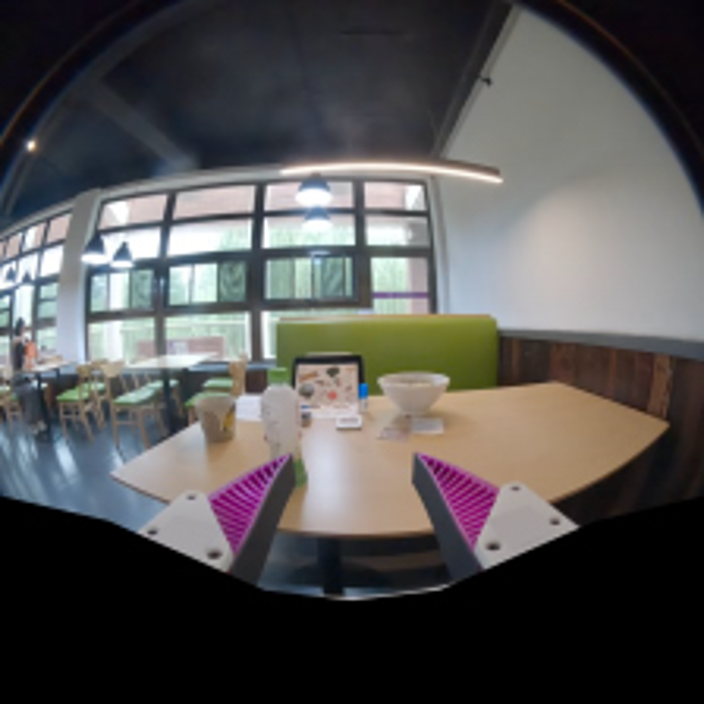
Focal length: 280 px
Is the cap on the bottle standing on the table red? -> No, the bottle's cap is green.
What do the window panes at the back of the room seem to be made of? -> Clear glass
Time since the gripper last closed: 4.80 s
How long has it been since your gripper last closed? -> 4.80 s
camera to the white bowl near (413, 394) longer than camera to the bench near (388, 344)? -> No.
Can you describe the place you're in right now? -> I'm in what looks like a restaurant or café with a dark ceiling, pendant lamps and tall gridded windows. In front of me is a light wooden table holding some tableware and a few other items, with more tables and chairs off to the left.
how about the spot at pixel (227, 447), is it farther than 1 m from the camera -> No.
